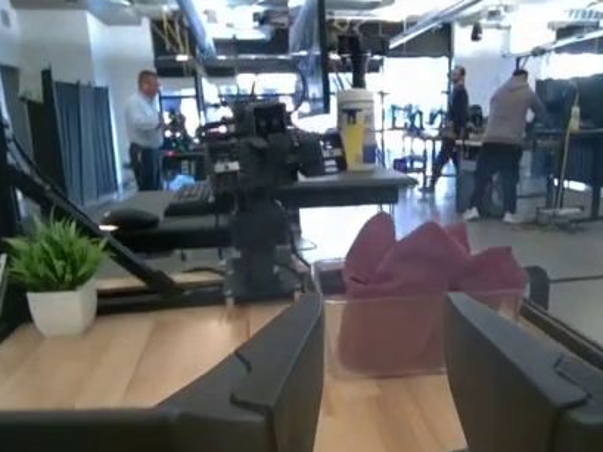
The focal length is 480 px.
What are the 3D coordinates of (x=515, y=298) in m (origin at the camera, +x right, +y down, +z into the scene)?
(0.236, 0.080, 0.506)

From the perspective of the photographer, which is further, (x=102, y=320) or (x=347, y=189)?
(x=347, y=189)

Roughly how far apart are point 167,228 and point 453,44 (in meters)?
4.484

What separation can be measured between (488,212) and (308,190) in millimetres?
3723

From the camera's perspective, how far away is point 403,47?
4.823 m

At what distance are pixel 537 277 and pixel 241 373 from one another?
773 mm

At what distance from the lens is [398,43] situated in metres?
4.796

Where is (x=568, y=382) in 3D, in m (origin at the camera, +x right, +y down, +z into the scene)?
(0.037, 0.022, 0.063)

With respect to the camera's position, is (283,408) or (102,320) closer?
(283,408)

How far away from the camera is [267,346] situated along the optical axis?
0.075m

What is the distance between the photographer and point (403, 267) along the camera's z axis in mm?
513

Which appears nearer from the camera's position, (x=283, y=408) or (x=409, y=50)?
(x=283, y=408)

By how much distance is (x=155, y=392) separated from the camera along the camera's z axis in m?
0.533

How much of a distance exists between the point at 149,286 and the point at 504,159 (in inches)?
158.99

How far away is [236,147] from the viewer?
1.969 ft

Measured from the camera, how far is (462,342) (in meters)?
0.090

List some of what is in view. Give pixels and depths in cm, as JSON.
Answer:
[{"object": "red hat", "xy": [428, 276], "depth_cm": 50.5}]

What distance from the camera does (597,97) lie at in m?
3.982
